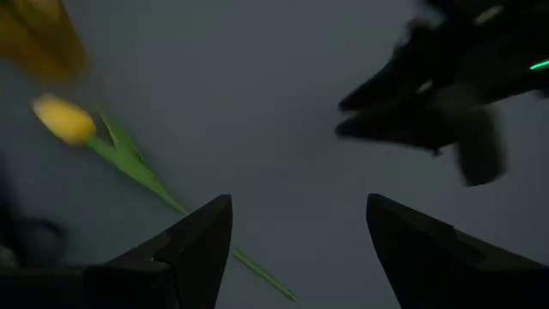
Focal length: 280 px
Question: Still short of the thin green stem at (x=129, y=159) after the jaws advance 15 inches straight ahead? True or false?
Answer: False

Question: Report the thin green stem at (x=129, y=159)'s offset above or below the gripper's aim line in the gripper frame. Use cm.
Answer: down: 3.8

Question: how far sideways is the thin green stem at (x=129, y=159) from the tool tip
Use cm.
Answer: left: 15.4

